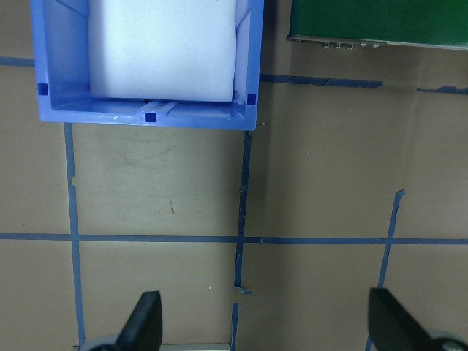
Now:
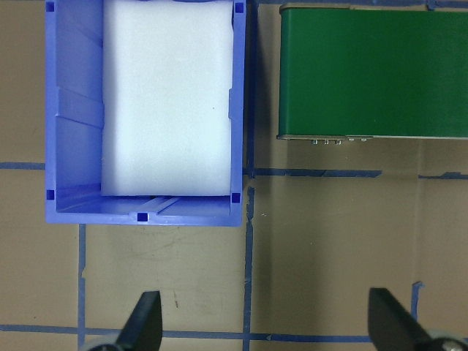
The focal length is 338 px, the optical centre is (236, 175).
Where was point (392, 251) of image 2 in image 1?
[382, 162]
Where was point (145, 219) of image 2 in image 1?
[154, 120]
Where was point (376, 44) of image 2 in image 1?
out of view
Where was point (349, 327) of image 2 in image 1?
[335, 231]
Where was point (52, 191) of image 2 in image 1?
[44, 85]
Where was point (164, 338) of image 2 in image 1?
[160, 242]
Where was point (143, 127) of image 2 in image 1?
[136, 18]
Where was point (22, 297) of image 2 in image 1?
[7, 206]
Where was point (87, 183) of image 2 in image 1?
[77, 80]
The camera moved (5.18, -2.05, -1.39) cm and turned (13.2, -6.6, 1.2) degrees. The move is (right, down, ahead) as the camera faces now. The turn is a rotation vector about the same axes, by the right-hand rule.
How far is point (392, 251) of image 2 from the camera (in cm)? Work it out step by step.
Same point in image 1: (382, 162)
Lens distortion: small
With the camera's turn undone = (382, 162) rotated by (-13.2, 6.6, -1.2) degrees = (435, 239)
Parallax in x = 435 - 392 = 43 px
Pixels from centre = 435 - 236 = 199 px
Depth = (focal length * move right - pixels from centre * move ahead) / parallax = (338 * 5.18 - 199 * (-1.39)) / 43 = (1750.84 - (-276.61)) / 43 = 2027.45 / 43 = 47.1 cm
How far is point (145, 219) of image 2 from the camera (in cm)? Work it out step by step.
Same point in image 1: (154, 120)
Lens distortion: small
With the camera's turn undone = (154, 120) rotated by (-13.2, 6.6, -1.2) degrees = (195, 200)
Parallax in x = 195 - 145 = 50 px
Pixels from centre = 195 - 236 = -41 px
Depth = (focal length * move right - pixels from centre * move ahead) / parallax = (338 * 5.18 - (-41) * (-1.39)) / 50 = (1750.84 - 56.99) / 50 = 1693.85 / 50 = 33.9 cm
